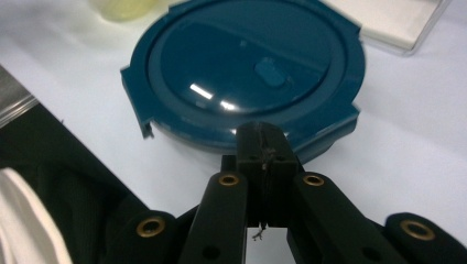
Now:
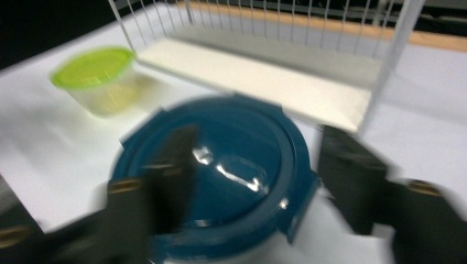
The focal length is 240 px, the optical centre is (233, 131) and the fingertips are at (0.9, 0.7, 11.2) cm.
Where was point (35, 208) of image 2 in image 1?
[53, 104]
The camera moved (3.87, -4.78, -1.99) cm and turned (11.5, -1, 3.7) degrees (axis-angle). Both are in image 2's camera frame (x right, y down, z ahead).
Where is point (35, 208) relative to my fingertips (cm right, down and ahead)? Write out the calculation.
Match in image 1: (53, 104)
Lens distortion: small
Corrected for the turn = (53, 104) rotated by (-11.5, 1, -3.7) degrees = (59, 164)
Disparity in y = 164 - 208 = -44 px
Pixels from centre = 164 - 131 = 33 px
Depth = (focal length * move down - pixels from centre * move ahead) / disparity = (240 * (-4.78) - 33 * (-1.99)) / (-44) = (-1147.2 - (-65.67)) / (-44) = -1081.53 / (-44) = 24.6 cm
Right of the camera = (x - centre x) * depth / focal length = (35 - 233) * 24.6 / 240 = -20.3 cm
Down from the camera = (y - centre y) * depth / focal length = (208 - 131) * 24.6 / 240 = 7.9 cm
From the fingertips = (right, down, depth) - fingertips = (-20.3, 7.9, 24.6) - (0.9, 0.7, 11.2) = (-21.2, 7.2, 13.4) cm
Between the fingers? no
